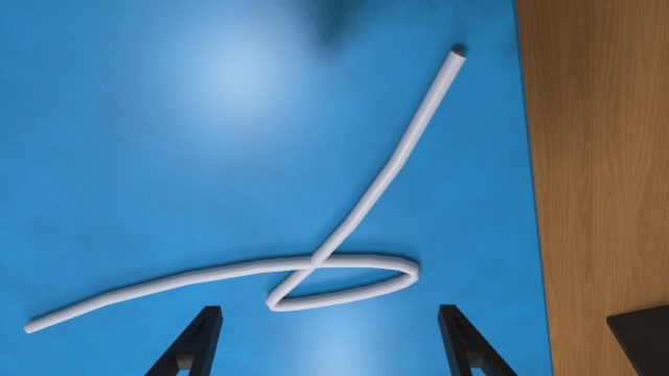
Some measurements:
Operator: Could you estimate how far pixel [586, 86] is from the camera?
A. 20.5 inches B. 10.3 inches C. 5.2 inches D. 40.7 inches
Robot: D.
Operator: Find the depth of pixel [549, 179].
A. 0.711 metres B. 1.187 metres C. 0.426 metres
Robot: B.
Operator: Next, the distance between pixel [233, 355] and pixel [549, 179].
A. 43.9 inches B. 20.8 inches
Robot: A.
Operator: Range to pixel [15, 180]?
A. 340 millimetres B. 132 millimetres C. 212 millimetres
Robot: C.
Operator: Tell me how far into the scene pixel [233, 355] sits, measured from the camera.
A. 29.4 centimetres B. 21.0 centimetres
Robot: A.
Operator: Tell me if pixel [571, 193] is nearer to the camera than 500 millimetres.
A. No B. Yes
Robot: A.
